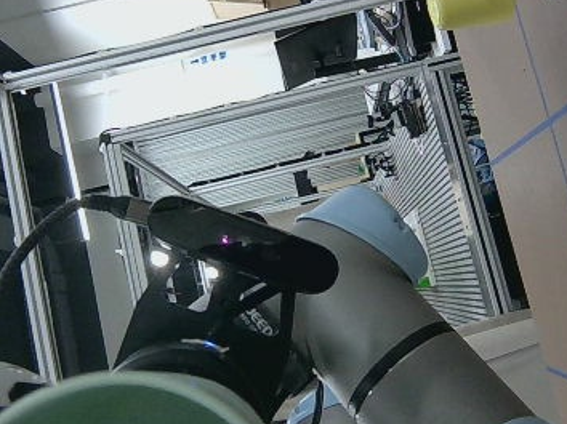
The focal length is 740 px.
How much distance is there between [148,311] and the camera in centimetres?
36.8

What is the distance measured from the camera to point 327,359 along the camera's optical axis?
0.42 metres

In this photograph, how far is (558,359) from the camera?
133.8 cm

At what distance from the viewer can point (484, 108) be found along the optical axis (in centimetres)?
140.9

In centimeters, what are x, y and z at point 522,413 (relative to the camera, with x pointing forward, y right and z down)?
(38.8, 12.5, 10.6)

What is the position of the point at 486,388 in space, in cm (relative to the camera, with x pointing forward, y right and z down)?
(39.2, 10.7, 9.3)

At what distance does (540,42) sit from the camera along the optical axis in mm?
1020

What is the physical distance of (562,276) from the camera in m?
1.19

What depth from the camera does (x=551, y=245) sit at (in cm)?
121.0

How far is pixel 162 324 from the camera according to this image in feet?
1.18

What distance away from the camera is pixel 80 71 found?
162.9 cm
